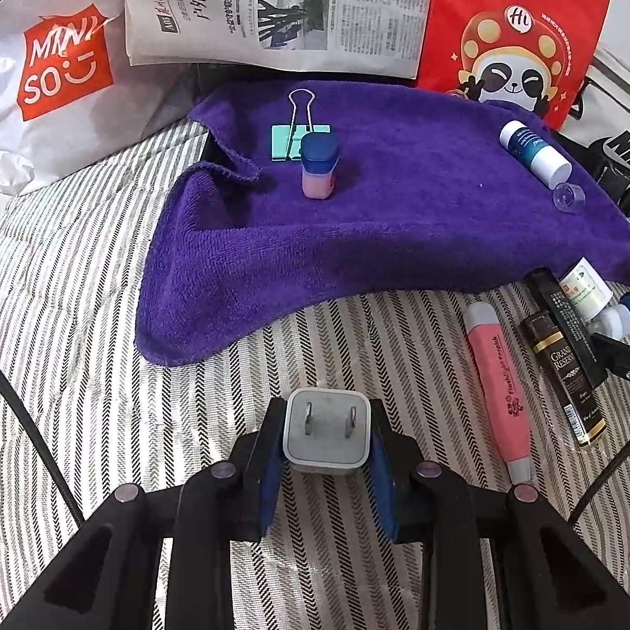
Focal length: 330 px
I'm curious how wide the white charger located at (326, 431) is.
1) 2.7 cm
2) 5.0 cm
1)

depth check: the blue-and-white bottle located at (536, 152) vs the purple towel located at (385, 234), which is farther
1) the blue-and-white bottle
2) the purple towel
1)

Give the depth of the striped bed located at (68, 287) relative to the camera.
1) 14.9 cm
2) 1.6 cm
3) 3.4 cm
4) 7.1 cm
1)

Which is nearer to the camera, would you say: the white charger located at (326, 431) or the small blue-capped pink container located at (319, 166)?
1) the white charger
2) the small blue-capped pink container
1)

